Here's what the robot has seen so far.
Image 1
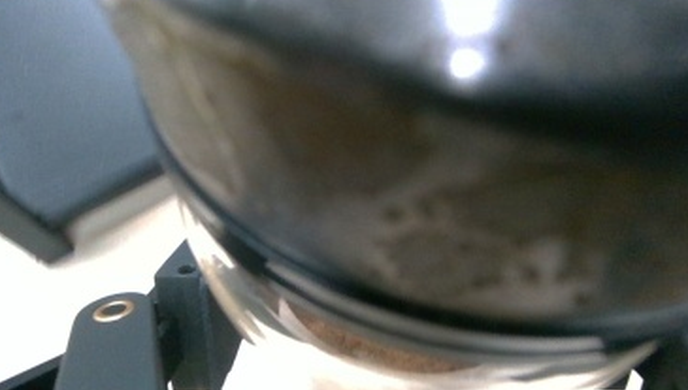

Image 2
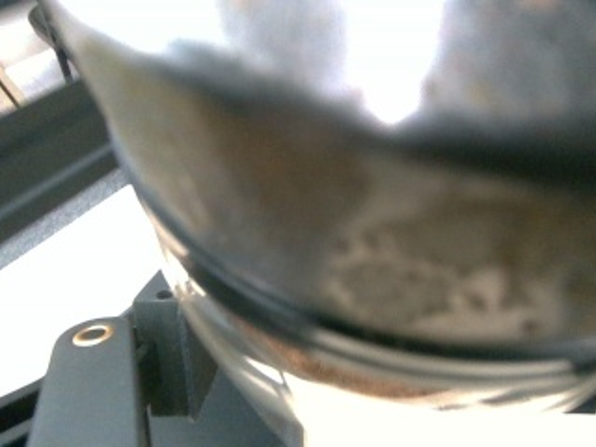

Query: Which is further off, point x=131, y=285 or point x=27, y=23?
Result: Point x=27, y=23
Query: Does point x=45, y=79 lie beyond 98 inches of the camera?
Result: No
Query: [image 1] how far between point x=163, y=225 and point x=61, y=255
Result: 1.6 inches
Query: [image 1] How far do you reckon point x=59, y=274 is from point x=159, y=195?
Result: 1.9 inches
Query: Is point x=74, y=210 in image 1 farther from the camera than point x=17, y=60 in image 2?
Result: No
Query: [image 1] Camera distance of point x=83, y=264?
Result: 6.3 inches
